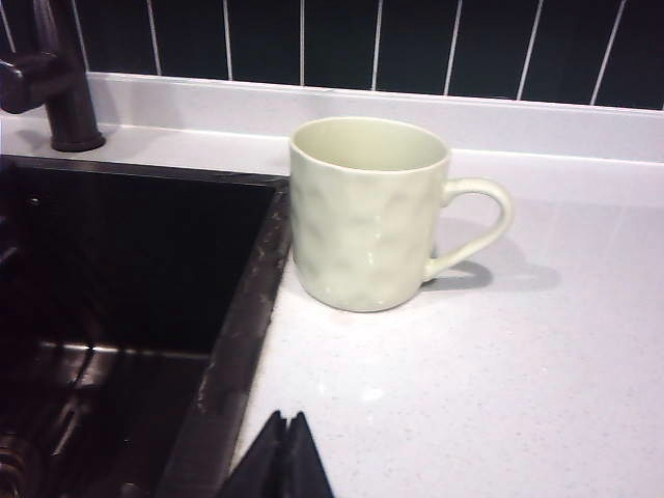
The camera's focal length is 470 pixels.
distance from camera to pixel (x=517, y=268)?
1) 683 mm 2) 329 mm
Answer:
2) 329 mm
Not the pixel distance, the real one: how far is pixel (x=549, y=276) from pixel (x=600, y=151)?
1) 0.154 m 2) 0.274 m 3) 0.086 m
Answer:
2) 0.274 m
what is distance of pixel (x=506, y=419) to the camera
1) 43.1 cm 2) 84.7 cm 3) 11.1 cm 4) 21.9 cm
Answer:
4) 21.9 cm
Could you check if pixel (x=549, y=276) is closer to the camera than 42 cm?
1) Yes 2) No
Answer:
1) Yes
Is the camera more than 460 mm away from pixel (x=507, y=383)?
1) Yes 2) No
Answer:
2) No
